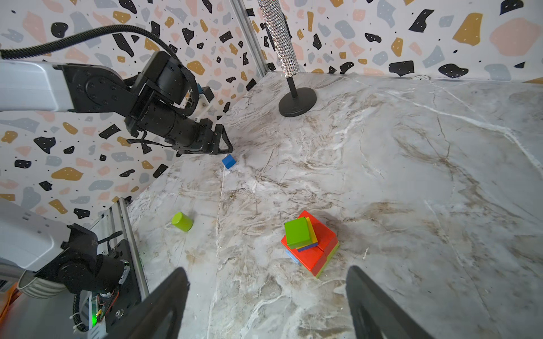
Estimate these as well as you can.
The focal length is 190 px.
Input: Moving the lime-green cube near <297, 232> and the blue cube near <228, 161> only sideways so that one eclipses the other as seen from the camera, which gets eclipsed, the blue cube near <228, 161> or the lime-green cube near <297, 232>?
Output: The blue cube.
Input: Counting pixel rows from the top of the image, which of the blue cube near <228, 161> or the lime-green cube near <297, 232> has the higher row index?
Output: The lime-green cube.
